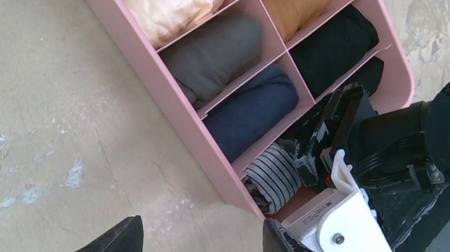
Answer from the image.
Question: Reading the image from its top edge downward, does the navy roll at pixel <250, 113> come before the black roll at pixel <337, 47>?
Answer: No

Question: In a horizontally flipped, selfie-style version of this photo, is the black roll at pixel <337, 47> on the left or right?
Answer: Left

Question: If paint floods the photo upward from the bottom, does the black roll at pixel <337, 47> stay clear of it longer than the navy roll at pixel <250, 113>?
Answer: Yes

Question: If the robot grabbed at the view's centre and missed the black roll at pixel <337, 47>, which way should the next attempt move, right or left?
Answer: Right

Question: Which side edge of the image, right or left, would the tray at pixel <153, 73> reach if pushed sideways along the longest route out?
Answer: Right

